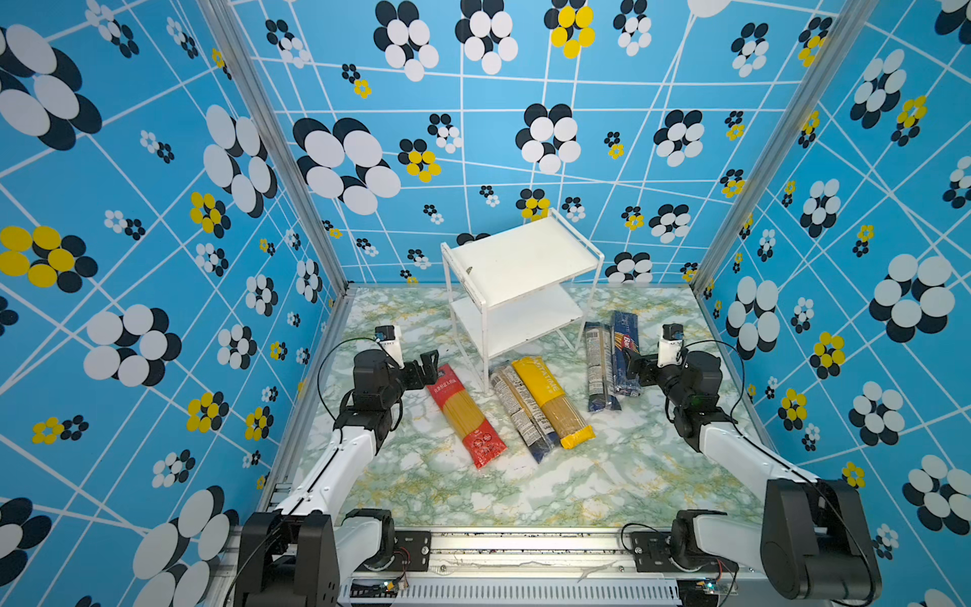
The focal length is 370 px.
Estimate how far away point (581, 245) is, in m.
0.843
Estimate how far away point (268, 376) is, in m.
0.914
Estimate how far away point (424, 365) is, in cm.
77.3
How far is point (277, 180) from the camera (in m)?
0.918
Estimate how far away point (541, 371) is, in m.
0.996
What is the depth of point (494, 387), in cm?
97.1
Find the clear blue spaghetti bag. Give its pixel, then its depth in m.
(512, 393), 0.942 m
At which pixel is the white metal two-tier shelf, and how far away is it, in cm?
(511, 287), 76.6 cm
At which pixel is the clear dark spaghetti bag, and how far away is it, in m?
(600, 394), 0.938 m
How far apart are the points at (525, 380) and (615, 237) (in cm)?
52.1
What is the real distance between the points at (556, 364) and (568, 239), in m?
0.360
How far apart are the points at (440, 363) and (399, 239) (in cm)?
40.7
